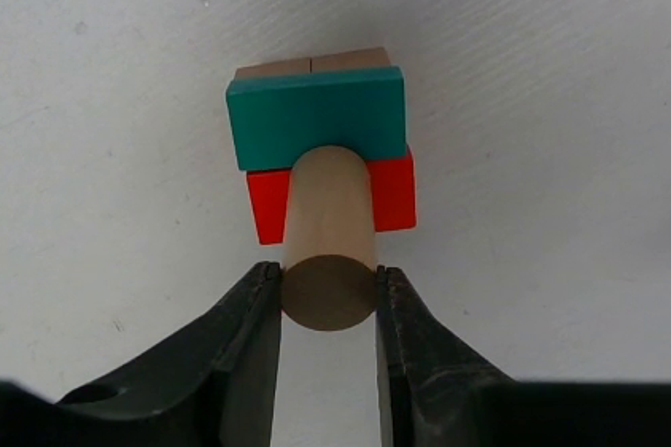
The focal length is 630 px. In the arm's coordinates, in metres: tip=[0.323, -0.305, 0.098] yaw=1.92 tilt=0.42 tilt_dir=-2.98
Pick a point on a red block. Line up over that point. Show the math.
Red block: at (393, 188)
Going straight down, the gripper lands at: (329, 279)
Offset right in the picture ~ 0.022 m
Offset up in the picture ~ 0.002 m
Picture right, in the arm's axes = (cos(yaw), sin(yaw)) = (cos(1.92), sin(1.92)) = (-0.342, 0.940)
Picture up, in the arm's axes = (-sin(yaw), cos(yaw)) = (-0.940, -0.342)
Move = offset right * picture right + offset up * picture up = 0.022 * (-0.342, 0.940) + 0.002 * (-0.940, -0.342) = (-0.009, 0.020) m
Target = tip + move = (0.323, -0.305) + (-0.009, 0.020) = (0.314, -0.285) m
Distance to move = sqrt((-0.009)**2 + 0.020**2) = 0.022 m
Lined up already (within 0.02 m)? 0.022 >= 0.02, so no
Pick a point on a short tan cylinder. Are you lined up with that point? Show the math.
Short tan cylinder: at (329, 260)
Going straight down, the gripper lands at: (329, 279)
Offset right in the picture ~ 0.000 m
Offset up in the picture ~ 0.009 m
Picture right, in the arm's axes = (cos(yaw), sin(yaw)) = (cos(1.92), sin(1.92)) = (-0.342, 0.940)
Picture up, in the arm's axes = (-sin(yaw), cos(yaw)) = (-0.940, -0.342)
Move = offset right * picture right + offset up * picture up = 0.000 * (-0.342, 0.940) + 0.009 * (-0.940, -0.342) = (-0.008, -0.003) m
Target = tip + move = (0.323, -0.305) + (-0.008, -0.003) = (0.315, -0.308) m
Distance to move = sqrt((-0.008)**2 + (-0.003)**2) = 0.009 m
Lined up (within 0.02 m)? 0.009 < 0.02, so yes
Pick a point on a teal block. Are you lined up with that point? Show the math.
Teal block: at (285, 116)
Going straight down, the gripper lands at: (329, 279)
Offset right in the picture ~ -0.010 m
Offset up in the picture ~ 0.026 m
Picture right, in the arm's axes = (cos(yaw), sin(yaw)) = (cos(1.92), sin(1.92)) = (-0.342, 0.940)
Picture up, in the arm's axes = (-sin(yaw), cos(yaw)) = (-0.940, -0.342)
Move = offset right * picture right + offset up * picture up = -0.010 * (-0.342, 0.940) + 0.026 * (-0.940, -0.342) = (-0.021, -0.018) m
Target = tip + move = (0.323, -0.305) + (-0.021, -0.018) = (0.302, -0.323) m
Distance to move = sqrt((-0.021)**2 + (-0.018)**2) = 0.028 m
Lined up (within 0.02 m)? 0.028 >= 0.02, so no
